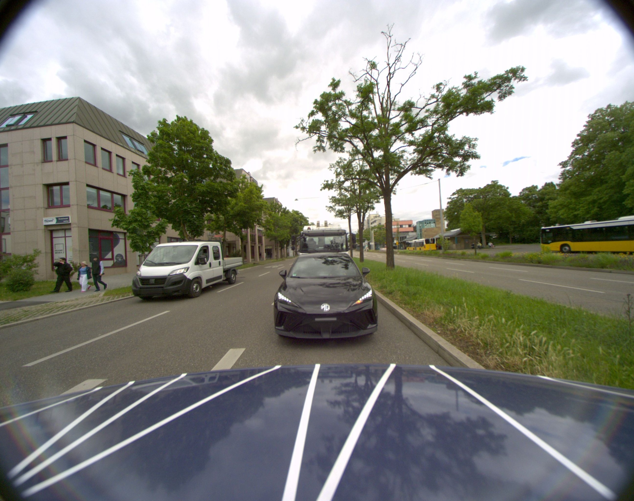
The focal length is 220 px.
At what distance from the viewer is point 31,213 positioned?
16.0m

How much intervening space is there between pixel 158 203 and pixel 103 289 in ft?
21.7

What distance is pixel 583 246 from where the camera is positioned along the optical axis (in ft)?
68.1

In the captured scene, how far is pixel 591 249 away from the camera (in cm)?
2020

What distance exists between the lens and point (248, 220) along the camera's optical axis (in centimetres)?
2546

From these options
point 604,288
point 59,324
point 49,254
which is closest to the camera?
point 59,324

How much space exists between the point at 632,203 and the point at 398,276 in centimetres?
2466

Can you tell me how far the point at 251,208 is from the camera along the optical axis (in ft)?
74.6

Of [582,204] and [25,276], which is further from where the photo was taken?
[582,204]

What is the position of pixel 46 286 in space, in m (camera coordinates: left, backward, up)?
(15.92, -13.03, -1.97)

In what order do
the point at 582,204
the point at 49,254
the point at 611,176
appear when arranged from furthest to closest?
1. the point at 582,204
2. the point at 611,176
3. the point at 49,254

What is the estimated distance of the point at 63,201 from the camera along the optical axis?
16.1m

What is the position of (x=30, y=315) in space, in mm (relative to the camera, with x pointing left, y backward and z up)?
(9259, -7164, -2013)

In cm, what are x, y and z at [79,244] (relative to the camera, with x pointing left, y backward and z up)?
(1685, -1568, 60)

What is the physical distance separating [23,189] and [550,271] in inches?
1397

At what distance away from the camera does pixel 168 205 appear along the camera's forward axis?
1553cm

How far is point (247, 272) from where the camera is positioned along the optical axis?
64.2ft

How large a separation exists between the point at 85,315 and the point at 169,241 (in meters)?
20.4

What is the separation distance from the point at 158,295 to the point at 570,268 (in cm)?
2118

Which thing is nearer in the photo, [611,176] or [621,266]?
[621,266]

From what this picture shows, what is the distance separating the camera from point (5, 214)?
16.4m

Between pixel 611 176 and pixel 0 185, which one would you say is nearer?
pixel 0 185

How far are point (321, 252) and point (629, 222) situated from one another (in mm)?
25517
